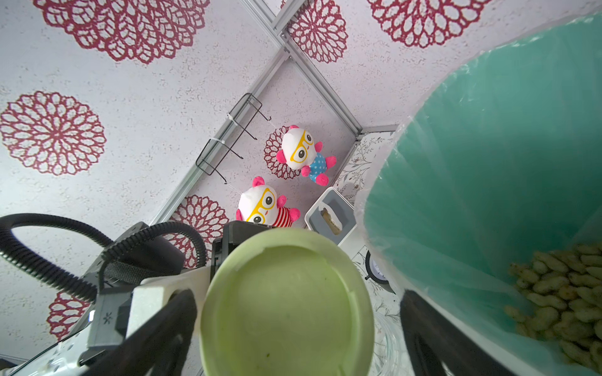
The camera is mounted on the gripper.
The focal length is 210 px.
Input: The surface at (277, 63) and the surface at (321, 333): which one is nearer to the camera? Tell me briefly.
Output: The surface at (321, 333), it seems.
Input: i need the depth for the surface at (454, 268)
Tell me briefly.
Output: Somewhere near 206 millimeters.
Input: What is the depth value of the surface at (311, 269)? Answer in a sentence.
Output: That's 96 millimeters.
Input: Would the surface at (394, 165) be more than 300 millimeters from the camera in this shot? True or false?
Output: False.
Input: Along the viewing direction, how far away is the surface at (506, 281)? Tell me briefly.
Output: Close to 262 millimeters.
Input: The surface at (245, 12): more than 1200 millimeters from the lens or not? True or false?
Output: False.
